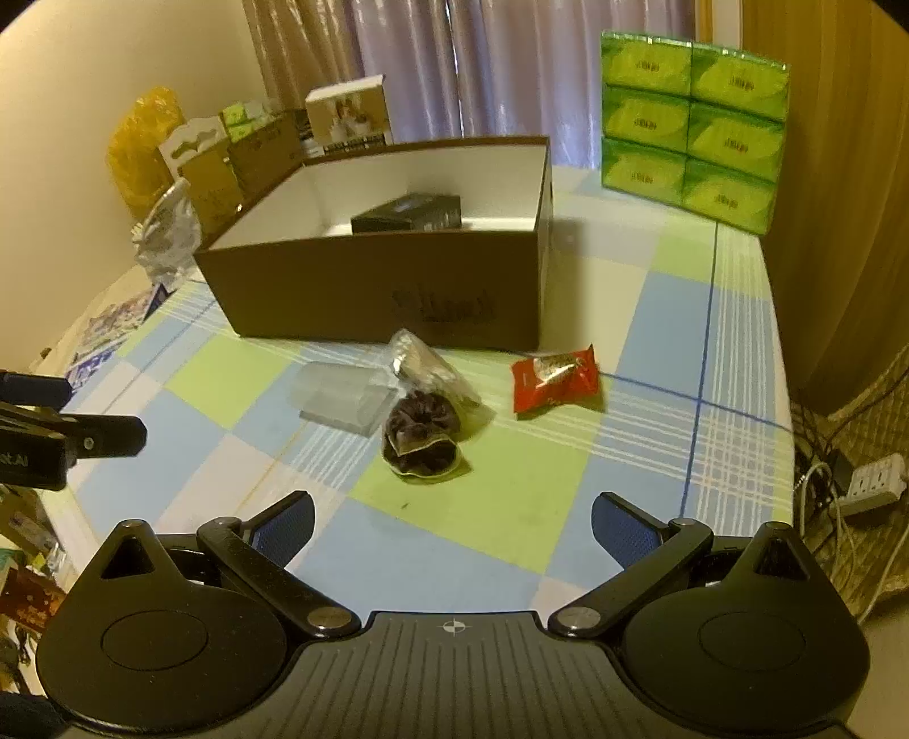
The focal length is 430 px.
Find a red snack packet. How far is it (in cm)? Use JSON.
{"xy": [557, 378], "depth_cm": 31.2}
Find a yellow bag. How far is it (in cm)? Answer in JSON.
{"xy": [137, 165], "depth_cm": 110.9}
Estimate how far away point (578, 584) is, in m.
0.23
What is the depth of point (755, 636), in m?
0.04
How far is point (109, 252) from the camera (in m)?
1.29
